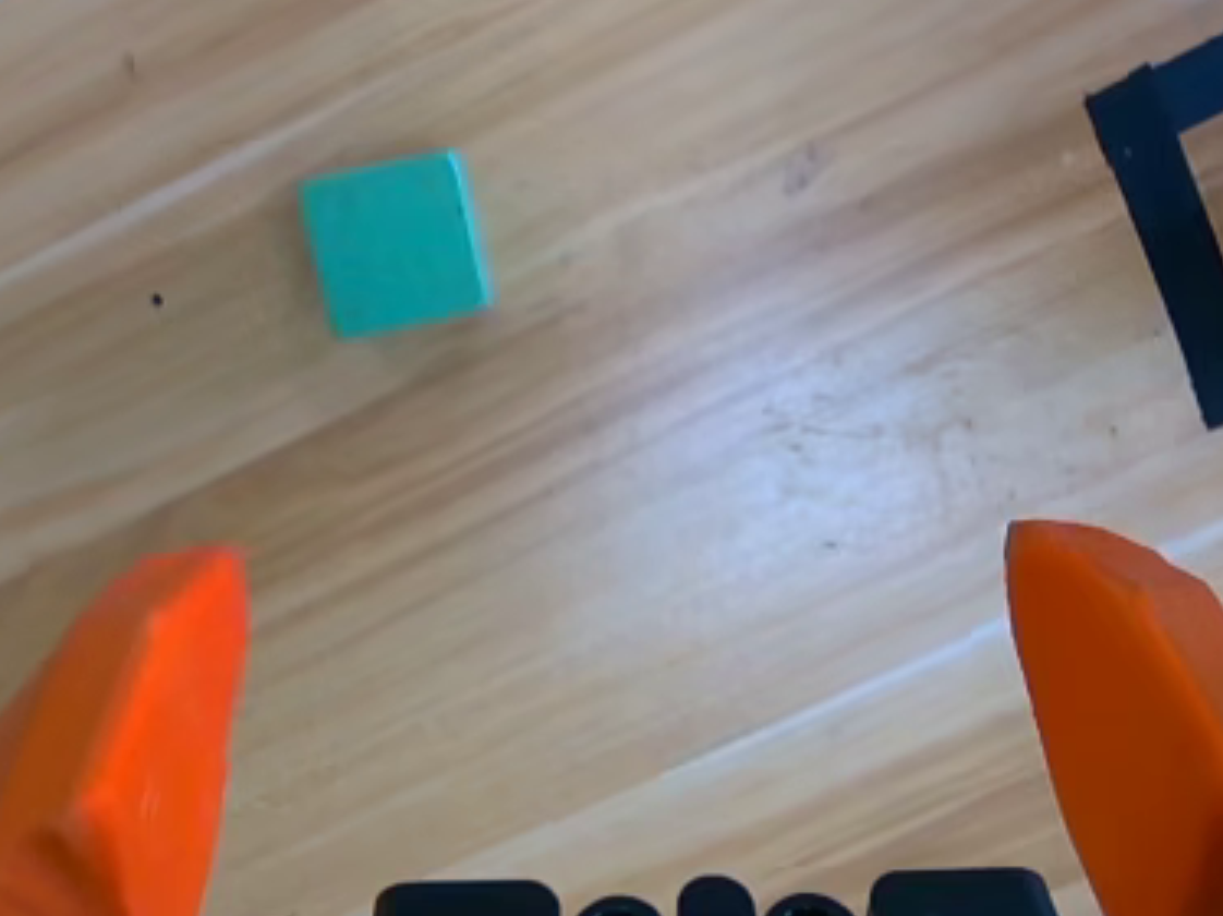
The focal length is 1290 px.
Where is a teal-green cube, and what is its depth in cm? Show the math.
Location: (390, 224)
Opposite edges: (314, 262), (477, 227)
Size in the image = √((477 - 314)² + (262 - 227)²) = 167 px
Physical size ≈ 4.1 cm
Distance = focal length × physical size / size in the image = 1290 × 4.1 / 167 = 31.7 cm
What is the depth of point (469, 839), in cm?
39.5
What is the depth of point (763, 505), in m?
0.374
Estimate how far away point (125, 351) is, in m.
0.362
